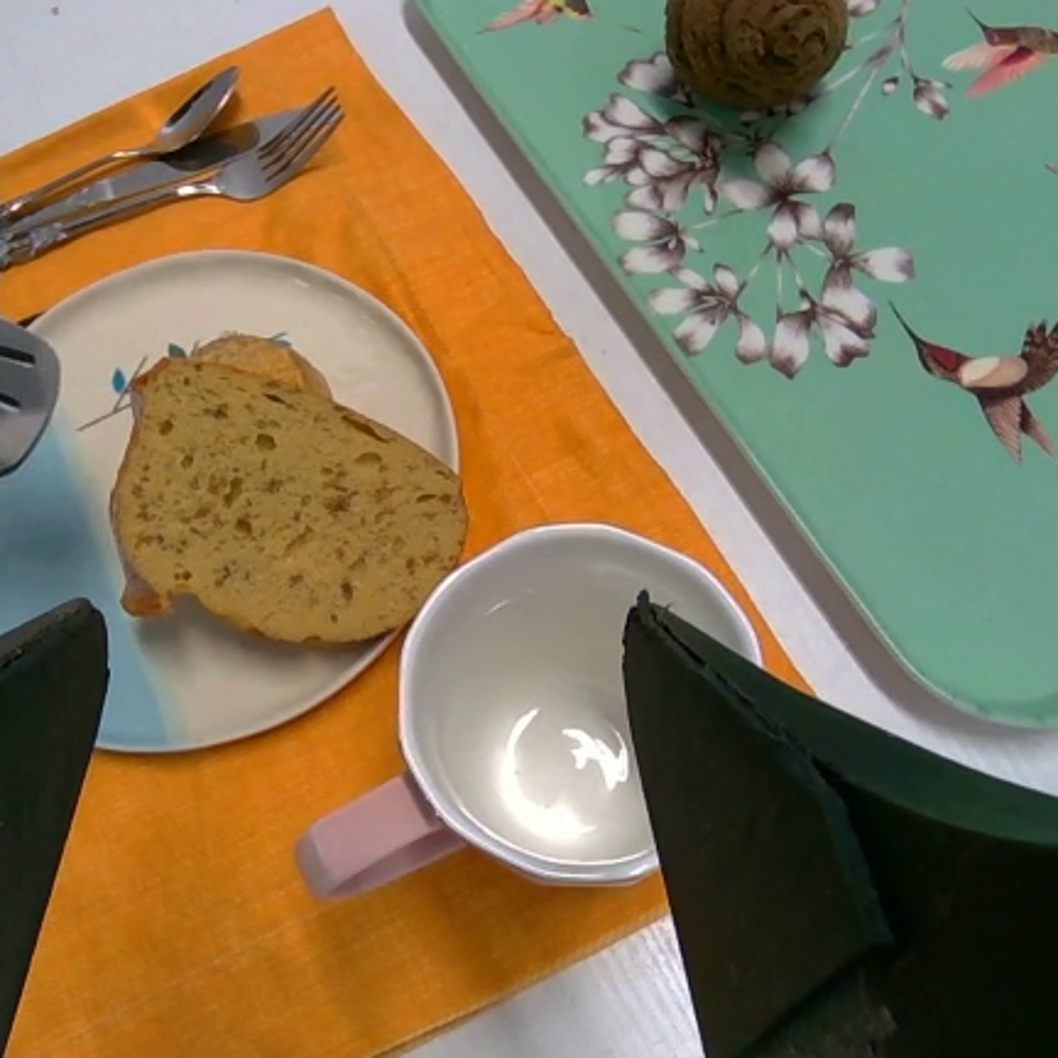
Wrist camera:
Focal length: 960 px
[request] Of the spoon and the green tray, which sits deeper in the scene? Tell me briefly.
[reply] That's the spoon.
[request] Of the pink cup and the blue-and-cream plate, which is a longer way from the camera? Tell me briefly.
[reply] It would be the blue-and-cream plate.
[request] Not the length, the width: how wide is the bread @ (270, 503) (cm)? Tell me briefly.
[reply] About 8.0 cm across.
